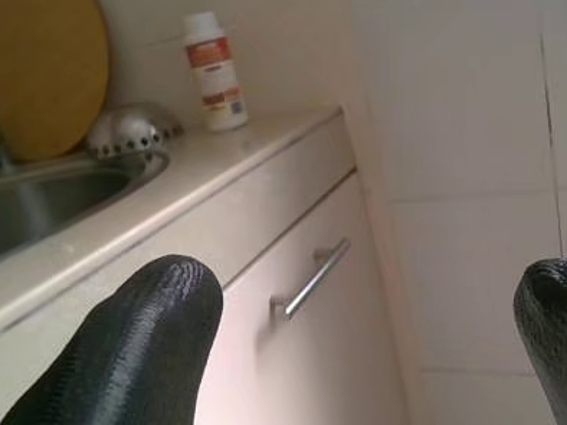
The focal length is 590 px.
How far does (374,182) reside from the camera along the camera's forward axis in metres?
0.685

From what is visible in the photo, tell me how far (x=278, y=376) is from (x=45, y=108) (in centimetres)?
52.4

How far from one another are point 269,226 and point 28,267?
208 millimetres

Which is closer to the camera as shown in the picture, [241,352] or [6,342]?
[6,342]

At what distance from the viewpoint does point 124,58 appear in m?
0.792

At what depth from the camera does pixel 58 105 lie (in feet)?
2.673

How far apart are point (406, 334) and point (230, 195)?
1.287 ft

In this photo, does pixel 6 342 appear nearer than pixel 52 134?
Yes

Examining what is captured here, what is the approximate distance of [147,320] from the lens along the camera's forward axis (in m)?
0.076

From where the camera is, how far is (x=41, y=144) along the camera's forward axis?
83.1cm

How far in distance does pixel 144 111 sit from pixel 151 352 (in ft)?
2.275

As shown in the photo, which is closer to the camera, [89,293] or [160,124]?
[89,293]

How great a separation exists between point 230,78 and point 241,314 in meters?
0.301

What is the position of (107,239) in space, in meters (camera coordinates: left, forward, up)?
(0.111, 0.381, -0.017)

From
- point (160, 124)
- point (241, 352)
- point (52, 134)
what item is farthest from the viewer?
point (52, 134)

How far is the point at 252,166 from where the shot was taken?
50.1 centimetres

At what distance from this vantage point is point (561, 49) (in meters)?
0.538

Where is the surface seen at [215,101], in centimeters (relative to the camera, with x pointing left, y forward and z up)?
(7.6, 66.7, 12.5)

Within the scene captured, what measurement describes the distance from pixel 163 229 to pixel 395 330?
0.453 metres

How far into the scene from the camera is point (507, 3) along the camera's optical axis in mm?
546

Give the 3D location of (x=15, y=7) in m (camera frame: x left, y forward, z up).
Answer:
(0.361, 0.822, 0.276)

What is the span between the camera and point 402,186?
26.34 inches

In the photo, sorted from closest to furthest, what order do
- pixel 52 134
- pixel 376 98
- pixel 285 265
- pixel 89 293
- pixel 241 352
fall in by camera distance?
pixel 89 293, pixel 241 352, pixel 285 265, pixel 376 98, pixel 52 134
